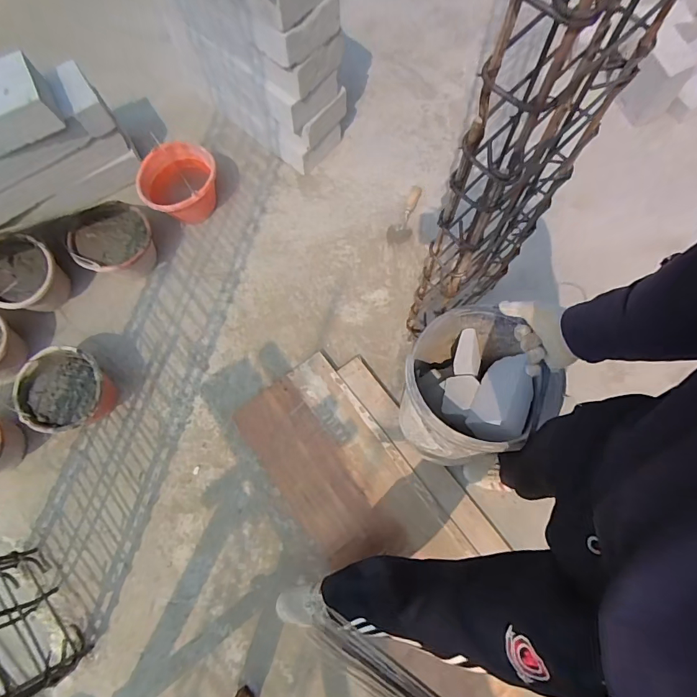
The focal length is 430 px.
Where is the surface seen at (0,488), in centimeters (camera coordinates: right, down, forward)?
(-101.4, 40.9, 120.6)

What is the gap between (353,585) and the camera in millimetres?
892

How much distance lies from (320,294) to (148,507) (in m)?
0.803

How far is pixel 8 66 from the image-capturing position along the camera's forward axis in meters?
1.175

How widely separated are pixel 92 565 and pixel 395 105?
173.1 cm

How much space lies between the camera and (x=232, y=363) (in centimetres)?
131.9

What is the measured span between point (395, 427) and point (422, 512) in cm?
23.7

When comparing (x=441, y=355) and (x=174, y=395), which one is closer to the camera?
(x=441, y=355)

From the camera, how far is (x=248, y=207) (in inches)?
58.49

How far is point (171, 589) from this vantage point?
1113 millimetres

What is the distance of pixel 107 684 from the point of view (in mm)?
1035

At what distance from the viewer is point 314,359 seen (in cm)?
126.3

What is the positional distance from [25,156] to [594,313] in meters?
1.531

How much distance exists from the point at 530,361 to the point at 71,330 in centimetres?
140.5

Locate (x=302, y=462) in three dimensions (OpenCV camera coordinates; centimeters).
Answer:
(-13.2, 32.3, 119.5)

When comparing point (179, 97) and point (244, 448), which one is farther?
point (179, 97)

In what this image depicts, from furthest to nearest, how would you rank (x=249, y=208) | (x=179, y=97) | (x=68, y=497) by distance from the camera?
(x=179, y=97) > (x=249, y=208) > (x=68, y=497)

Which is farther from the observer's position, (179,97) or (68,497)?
(179,97)

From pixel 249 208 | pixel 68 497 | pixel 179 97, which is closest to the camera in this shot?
pixel 68 497

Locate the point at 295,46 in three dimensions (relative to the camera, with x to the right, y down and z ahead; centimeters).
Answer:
(-13.5, -74.9, 110.0)

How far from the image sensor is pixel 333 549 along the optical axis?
3.666 feet

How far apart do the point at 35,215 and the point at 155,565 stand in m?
1.221

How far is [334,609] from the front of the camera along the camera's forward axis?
37.26 inches
